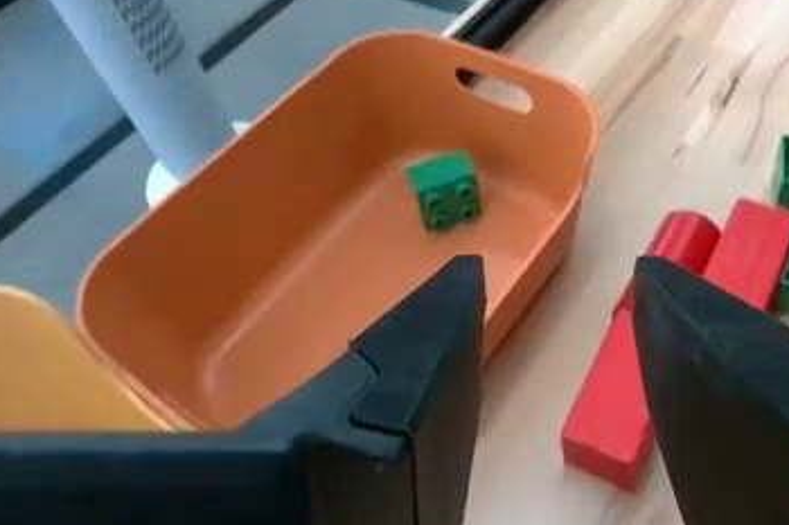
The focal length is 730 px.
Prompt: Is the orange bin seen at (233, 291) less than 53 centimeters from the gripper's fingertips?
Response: yes

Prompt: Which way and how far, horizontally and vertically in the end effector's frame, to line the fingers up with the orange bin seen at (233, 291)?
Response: left 13.8 centimeters, down 12.2 centimeters

